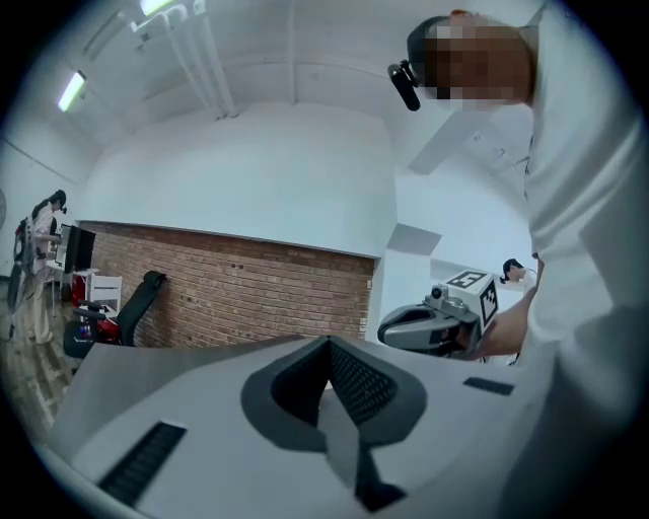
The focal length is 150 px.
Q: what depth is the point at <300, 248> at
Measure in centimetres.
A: approximately 119.6 centimeters
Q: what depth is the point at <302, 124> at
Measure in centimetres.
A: approximately 122.4 centimeters
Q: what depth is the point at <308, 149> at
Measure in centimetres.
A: approximately 118.0 centimeters
